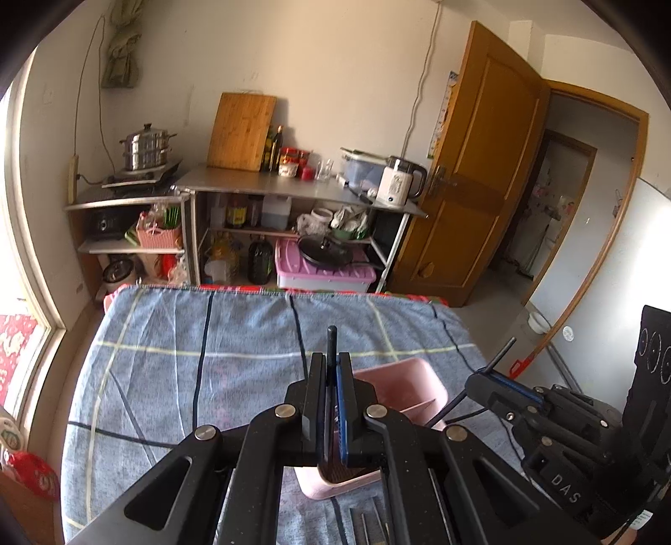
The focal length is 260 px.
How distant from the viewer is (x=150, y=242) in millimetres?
958

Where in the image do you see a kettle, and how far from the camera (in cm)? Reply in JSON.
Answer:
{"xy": [399, 182], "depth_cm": 107.9}

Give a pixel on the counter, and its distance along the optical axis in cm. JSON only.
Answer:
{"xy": [167, 361], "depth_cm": 32.9}

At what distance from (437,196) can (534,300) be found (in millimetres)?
2000

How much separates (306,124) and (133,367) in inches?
54.96

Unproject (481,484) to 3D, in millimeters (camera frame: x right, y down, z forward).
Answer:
(40, 51, 46)

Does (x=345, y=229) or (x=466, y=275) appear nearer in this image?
(x=345, y=229)

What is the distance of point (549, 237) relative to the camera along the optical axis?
106.54 inches

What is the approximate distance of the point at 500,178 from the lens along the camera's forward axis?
123.6cm

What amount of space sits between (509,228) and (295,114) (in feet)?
9.18

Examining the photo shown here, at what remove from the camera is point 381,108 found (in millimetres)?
1204

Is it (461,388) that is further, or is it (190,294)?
(190,294)

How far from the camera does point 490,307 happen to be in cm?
212.3

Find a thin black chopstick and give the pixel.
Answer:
(331,341)

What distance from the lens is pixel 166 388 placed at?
0.29 metres

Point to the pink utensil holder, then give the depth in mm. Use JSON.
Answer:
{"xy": [413, 388], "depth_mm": 277}

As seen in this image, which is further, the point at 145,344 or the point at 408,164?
the point at 408,164

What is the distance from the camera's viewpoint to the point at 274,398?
333mm

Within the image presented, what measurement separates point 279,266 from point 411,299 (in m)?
0.85

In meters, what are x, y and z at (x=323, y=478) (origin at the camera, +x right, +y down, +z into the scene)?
(-0.007, 0.156, 0.176)

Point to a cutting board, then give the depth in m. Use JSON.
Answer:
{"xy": [243, 131], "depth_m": 1.103}

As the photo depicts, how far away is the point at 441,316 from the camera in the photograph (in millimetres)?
571
